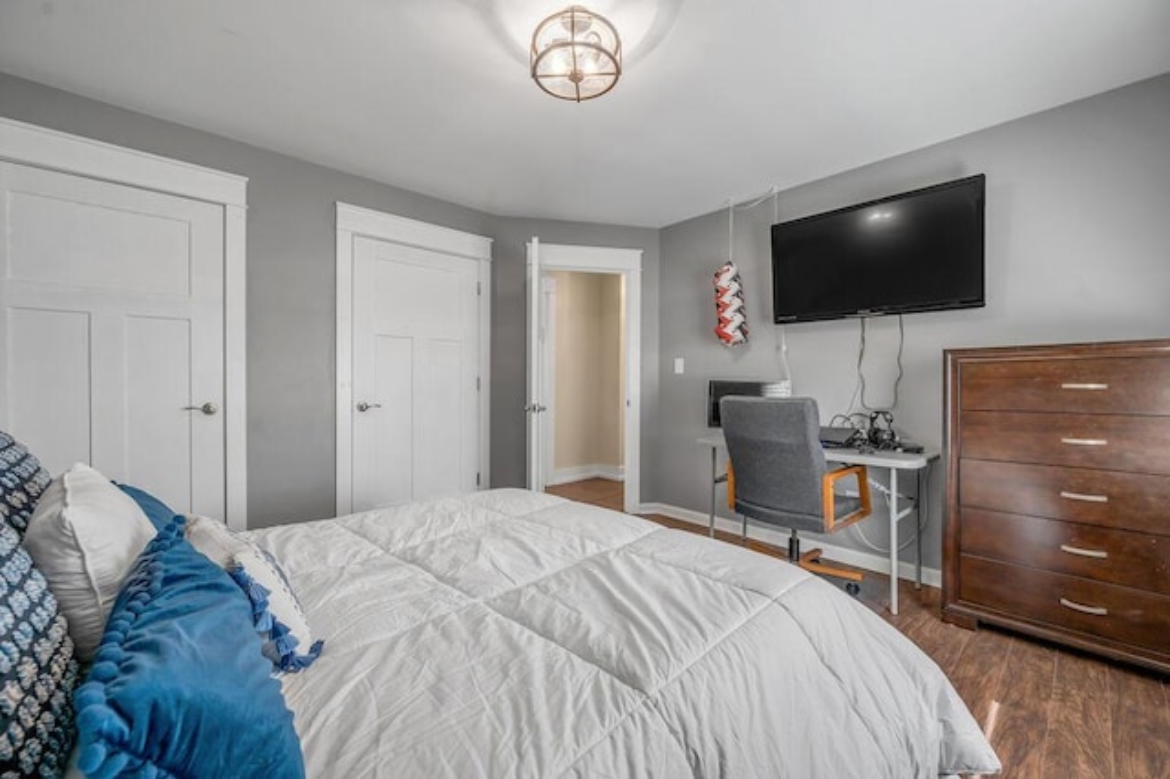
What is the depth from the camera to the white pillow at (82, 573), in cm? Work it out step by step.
Edges: (145, 513), (75, 649)
True size across the line of sight ≈ 23.3 cm
Size in pixels = √((145 − 75)² + (649 − 513)²) = 153 px
Focal length ≈ 500 px
Depth = focal length × true size ÷ size in pixels = 500 × 23.3 ÷ 153 = 76.1 cm
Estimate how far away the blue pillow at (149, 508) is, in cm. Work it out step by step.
Edges: (116, 482), (160, 530)
True size across the line of sight ≈ 16.2 cm
Size in pixels = √((160 − 116)² + (530 − 482)²) = 65 px
Depth = focal length × true size ÷ size in pixels = 500 × 16.2 ÷ 65 = 124.6 cm
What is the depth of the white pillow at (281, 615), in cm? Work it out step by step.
Edges: (240, 550), (307, 667)
True size across the line of sight ≈ 25.0 cm
Size in pixels = √((307 − 240)² + (667 − 550)²) = 135 px
Depth = focal length × true size ÷ size in pixels = 500 × 25.0 ÷ 135 = 92.6 cm
